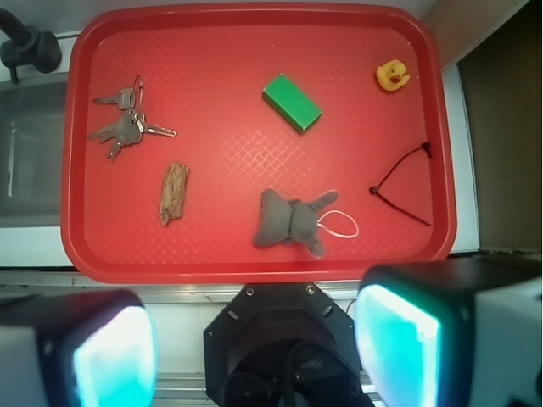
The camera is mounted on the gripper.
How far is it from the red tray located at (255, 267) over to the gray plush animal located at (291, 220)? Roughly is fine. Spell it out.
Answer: Six centimetres
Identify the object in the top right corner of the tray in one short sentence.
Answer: It is a small yellow rubber duck.
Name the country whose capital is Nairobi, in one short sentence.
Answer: Nairobi is the capital of Kenya.
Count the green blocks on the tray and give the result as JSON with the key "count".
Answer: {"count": 1}
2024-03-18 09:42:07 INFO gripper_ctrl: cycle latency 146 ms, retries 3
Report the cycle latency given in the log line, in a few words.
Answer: 146 ms
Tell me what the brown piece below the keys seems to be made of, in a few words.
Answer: Wood or bark
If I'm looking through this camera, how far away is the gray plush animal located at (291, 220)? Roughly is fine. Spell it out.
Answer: Twenty-seven centimetres
